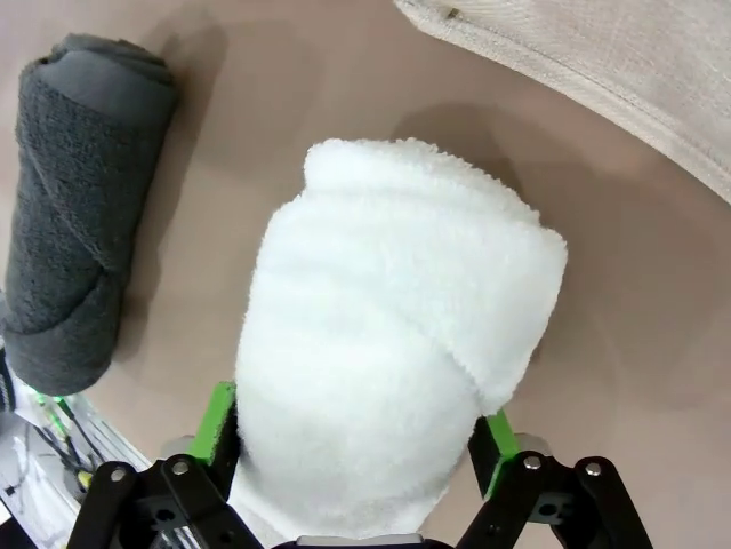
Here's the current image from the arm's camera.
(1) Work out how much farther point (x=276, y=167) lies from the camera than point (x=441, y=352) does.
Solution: 2.7 inches.
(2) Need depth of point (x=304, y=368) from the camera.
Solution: 4.2 inches.
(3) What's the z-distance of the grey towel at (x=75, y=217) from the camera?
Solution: 6.0 inches.
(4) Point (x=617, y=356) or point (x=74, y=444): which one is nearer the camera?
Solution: Point (x=617, y=356).
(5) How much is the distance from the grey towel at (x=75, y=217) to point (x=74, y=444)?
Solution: 26.5 inches.
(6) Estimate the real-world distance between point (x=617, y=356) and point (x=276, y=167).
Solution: 6.3 inches.
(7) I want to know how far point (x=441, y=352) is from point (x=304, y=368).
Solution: 1.4 inches.
